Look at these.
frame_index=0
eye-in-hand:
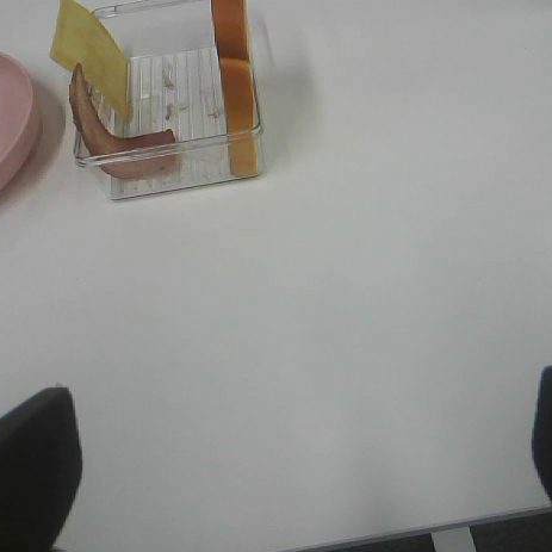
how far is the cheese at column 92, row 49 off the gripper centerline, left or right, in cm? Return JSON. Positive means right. {"right_cm": -15.3}
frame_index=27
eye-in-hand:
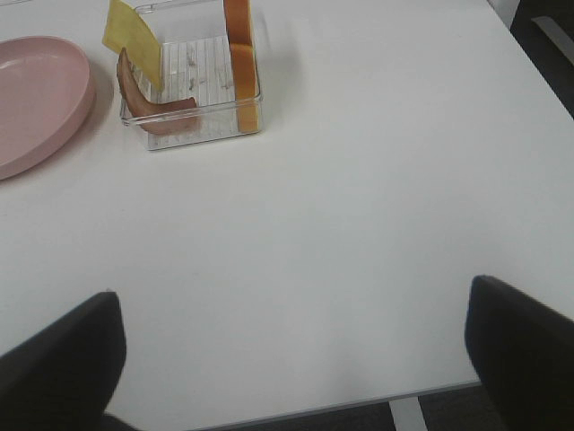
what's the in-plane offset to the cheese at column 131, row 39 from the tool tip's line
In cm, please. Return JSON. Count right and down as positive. {"right_cm": -15.3, "down_cm": -5.9}
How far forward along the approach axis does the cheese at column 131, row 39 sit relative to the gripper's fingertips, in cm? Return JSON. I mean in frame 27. {"value_cm": 39.8}
